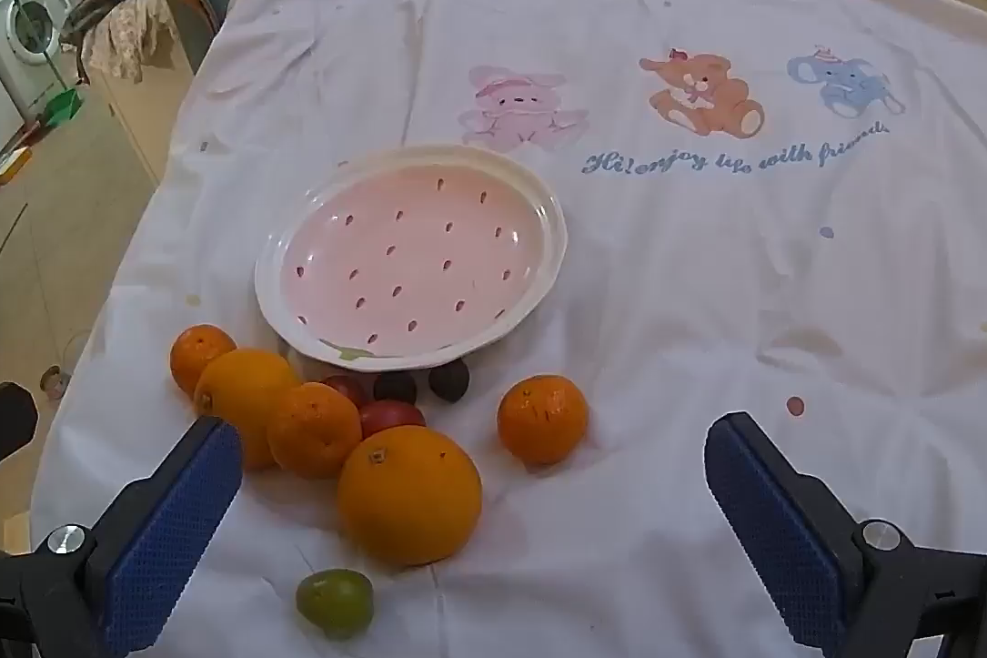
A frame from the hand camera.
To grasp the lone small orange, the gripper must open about 0.04 meters.
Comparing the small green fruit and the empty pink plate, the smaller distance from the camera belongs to the small green fruit.
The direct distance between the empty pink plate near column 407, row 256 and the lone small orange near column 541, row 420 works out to 0.17 meters.
